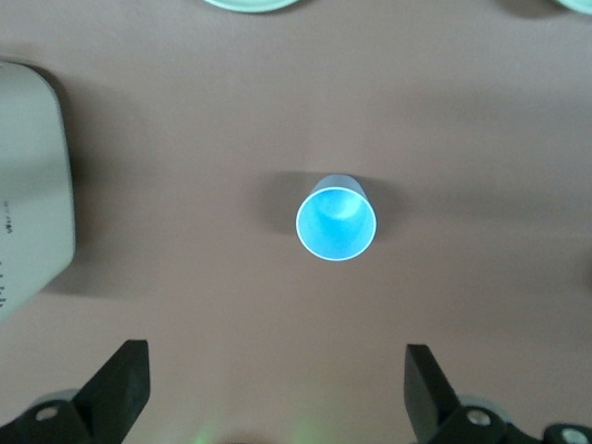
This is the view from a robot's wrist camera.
[request] What's the approach distance from the fingertips to the toaster at column 8, row 218?
[reply] About 23.7 centimetres along the axis.
[request] Say how the jaws should travel, in their own frame, to arrive at the sky-blue cup at column 335, row 218.
[reply] 4.5 centimetres to the right, 1.5 centimetres up and 34.4 centimetres forward.
[request] Camera frame question: should the TCP go up or down to point at the toaster at column 8, row 218?
[reply] Up in the wrist-cam view.
[request] For alignment with the toaster at column 8, row 218, is a rightward move of the end effector required?
[reply] No
